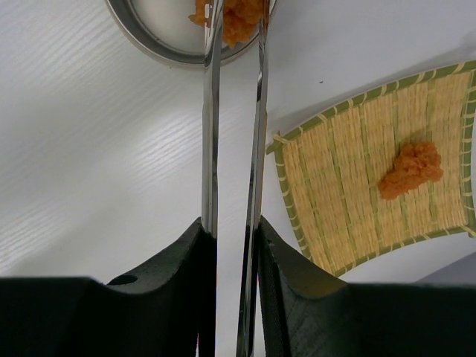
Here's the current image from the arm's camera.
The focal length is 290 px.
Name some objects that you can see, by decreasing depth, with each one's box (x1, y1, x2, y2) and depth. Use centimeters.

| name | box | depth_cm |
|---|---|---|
| woven bamboo tray | [267, 61, 476, 276] | 30.0 |
| round metal pan | [106, 0, 257, 68] | 20.6 |

